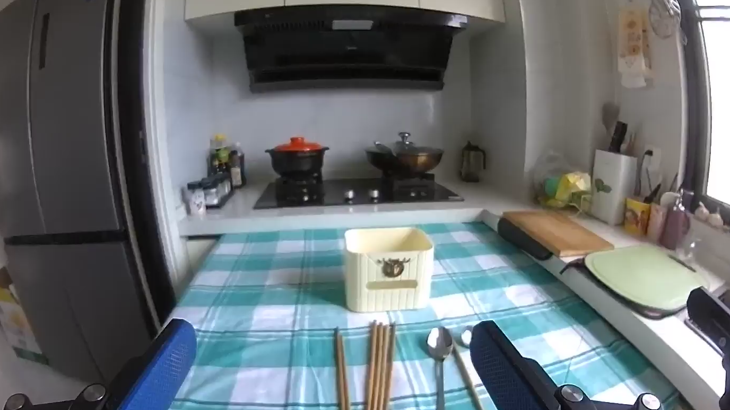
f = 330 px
**If the robot picked up the wooden board at (556, 231), would it need to carry it left or right to reach the cream utensil holder at (388, 262)?**
left

**To bring the wooden board at (556, 231) to the stove at (285, 193), should the robot move it toward the left or the right side of the image?**
left

**Is the width of the cream utensil holder at (388, 262) under 27 centimetres?**
yes

**With respect to the wooden board at (556, 231), where is the stove at (285, 193) in depth from the camera: closer or farther?**
farther

**Determine whether the cream utensil holder at (388, 262) is down or up from the stove at (285, 193) in the image.**
down

**The cream utensil holder at (388, 262) doesn't move, so does the stove at (285, 193) have to travel farther from the camera or closer to the camera to get to it?**
closer

